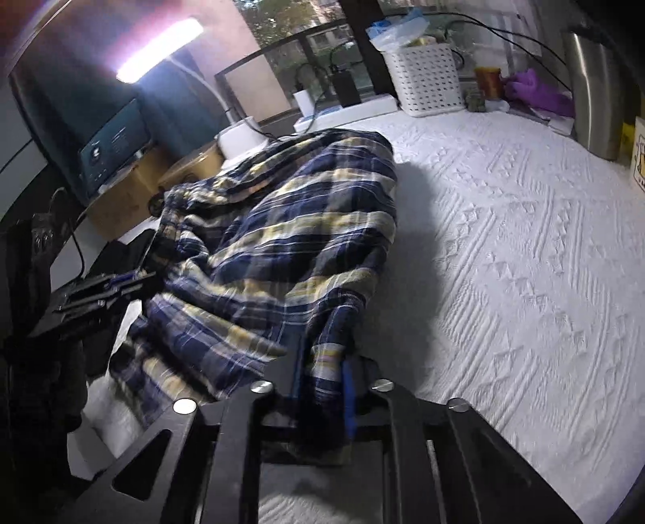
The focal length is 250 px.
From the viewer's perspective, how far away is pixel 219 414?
0.067 meters

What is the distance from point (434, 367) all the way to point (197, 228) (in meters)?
0.218

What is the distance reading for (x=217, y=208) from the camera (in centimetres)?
21.6

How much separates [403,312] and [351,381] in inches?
2.56

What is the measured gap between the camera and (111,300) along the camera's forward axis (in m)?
0.148

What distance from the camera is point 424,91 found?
26.6cm

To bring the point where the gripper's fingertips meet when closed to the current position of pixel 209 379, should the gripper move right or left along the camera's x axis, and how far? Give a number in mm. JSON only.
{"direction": "left", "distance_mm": 65}

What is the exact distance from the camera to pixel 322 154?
0.603 ft

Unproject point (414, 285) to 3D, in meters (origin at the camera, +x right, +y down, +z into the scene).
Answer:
(0.057, 0.006, 0.142)

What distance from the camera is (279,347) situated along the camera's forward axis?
127 millimetres

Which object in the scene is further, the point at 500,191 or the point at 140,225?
the point at 140,225

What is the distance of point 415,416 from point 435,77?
399mm

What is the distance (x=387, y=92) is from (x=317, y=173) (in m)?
0.356

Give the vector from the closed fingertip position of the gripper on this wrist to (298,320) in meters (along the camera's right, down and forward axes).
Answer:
(-0.011, -0.013, 0.001)

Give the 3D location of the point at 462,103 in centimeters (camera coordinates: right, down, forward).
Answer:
(22.1, -26.3, 26.6)

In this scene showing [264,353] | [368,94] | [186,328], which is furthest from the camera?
[368,94]

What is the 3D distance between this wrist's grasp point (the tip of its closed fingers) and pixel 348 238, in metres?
0.060

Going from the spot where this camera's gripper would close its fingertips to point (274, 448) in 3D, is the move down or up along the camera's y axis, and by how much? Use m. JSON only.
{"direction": "down", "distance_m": 0.051}

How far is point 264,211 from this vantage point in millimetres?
184

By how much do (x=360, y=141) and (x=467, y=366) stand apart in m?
0.180

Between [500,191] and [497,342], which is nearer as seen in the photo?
[497,342]

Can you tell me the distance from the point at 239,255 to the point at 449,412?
0.154m

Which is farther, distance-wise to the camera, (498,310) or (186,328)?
(186,328)

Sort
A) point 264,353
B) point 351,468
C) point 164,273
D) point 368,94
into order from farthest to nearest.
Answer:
point 368,94 → point 164,273 → point 264,353 → point 351,468

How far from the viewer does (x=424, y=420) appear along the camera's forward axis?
0.215 ft

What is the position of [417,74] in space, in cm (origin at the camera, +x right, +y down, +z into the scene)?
(14.0, -28.5, 24.6)

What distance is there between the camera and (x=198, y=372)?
0.438 feet
